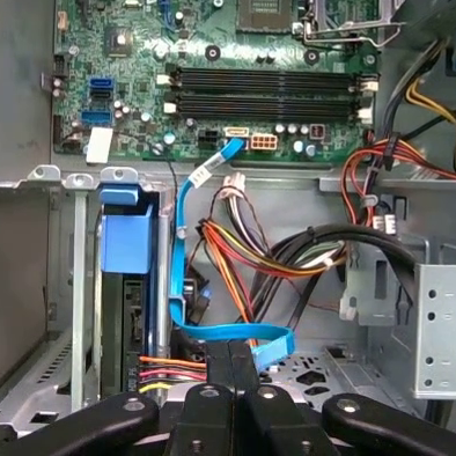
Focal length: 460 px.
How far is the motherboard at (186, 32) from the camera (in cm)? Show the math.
Actual size ≈ 24.5 cm
Endpoints: (56, 32), (389, 32)
Apparent size = 389 - 56 = 333 px
Depth = focal length × actual size / apparent size = 460 × 24.5 / 333 = 33.8 cm
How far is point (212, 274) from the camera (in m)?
0.360
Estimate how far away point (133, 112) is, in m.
0.342
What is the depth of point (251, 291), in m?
0.308
